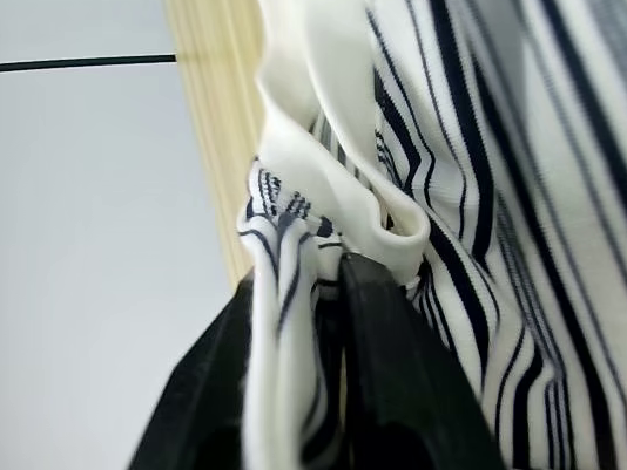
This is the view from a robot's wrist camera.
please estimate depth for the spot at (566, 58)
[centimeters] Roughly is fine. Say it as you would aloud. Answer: Seven centimetres.
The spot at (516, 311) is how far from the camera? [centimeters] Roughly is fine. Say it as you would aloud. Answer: Eight centimetres.
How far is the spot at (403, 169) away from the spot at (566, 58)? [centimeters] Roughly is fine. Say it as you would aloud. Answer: Four centimetres.
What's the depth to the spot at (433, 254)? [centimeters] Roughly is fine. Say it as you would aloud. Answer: Ten centimetres.
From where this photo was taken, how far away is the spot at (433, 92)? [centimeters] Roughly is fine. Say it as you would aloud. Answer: Nine centimetres.
